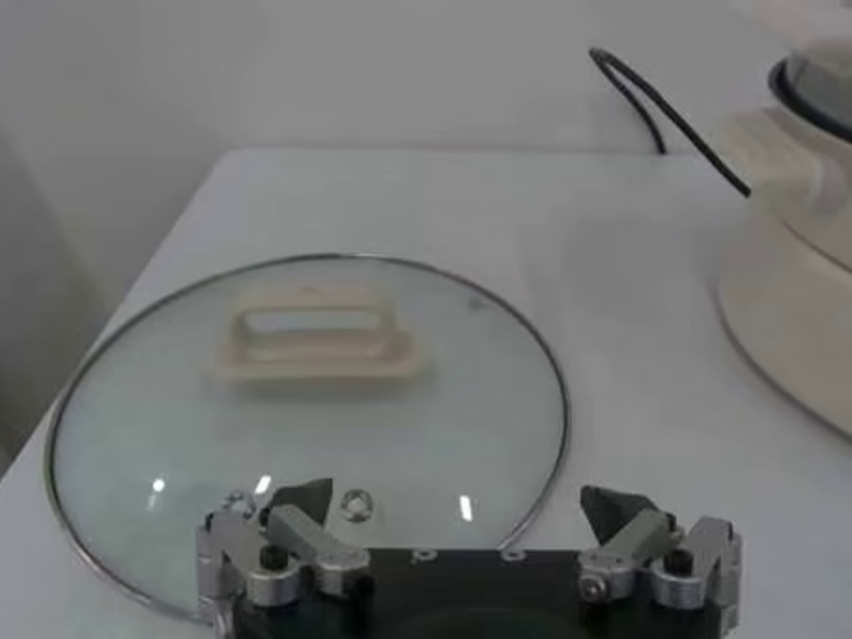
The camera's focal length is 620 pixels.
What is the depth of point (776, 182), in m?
0.301
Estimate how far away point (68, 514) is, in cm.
28.2
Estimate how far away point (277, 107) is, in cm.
61.1
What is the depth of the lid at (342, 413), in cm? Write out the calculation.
Actual span: about 27.9 cm
Endpoints: (48, 480), (556, 365)
Span in the image = sqrt((556 - 48)^2 + (480 - 365)^2) = 521 px
Distance from the camera = focal length * actual span / span in the image = 620 * 27.9 / 521 = 33.2 cm
